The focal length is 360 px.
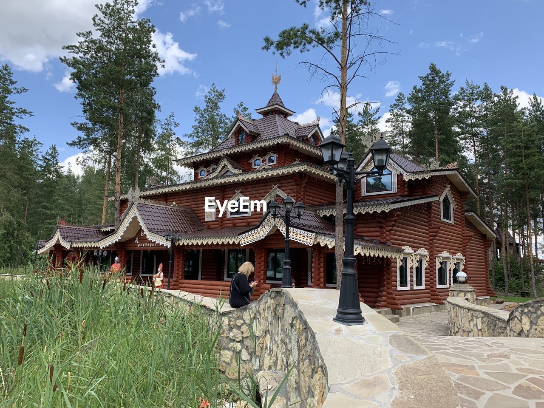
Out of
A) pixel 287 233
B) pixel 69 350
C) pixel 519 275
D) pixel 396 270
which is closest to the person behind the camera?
pixel 69 350

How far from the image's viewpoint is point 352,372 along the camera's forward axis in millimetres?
3646

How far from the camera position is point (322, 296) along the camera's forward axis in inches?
289

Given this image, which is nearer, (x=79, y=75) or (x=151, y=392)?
(x=151, y=392)

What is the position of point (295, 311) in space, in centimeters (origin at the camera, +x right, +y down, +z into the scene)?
(35, 162, 545)

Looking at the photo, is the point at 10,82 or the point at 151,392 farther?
the point at 10,82

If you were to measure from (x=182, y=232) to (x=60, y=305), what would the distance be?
14.4m

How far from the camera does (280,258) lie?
17531mm

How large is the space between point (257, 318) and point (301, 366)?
2.22 meters

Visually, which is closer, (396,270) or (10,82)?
(396,270)

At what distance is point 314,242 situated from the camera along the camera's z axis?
13.1 meters

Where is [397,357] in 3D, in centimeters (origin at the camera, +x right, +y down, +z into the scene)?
(132, 161, 383)

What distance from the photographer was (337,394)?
3.24m

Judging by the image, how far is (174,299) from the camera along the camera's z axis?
740 centimetres

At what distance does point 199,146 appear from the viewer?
125 ft

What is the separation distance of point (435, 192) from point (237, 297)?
14567mm

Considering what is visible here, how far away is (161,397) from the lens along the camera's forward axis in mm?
3430

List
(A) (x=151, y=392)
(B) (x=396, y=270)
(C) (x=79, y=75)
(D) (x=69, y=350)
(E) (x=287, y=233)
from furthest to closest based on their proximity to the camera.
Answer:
1. (C) (x=79, y=75)
2. (B) (x=396, y=270)
3. (E) (x=287, y=233)
4. (D) (x=69, y=350)
5. (A) (x=151, y=392)

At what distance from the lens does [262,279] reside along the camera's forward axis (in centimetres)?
1508

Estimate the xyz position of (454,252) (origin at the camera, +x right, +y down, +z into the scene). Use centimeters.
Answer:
(1057, 280, 2108)

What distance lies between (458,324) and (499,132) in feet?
90.2

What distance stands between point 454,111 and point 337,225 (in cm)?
2967

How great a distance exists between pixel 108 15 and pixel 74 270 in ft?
70.7
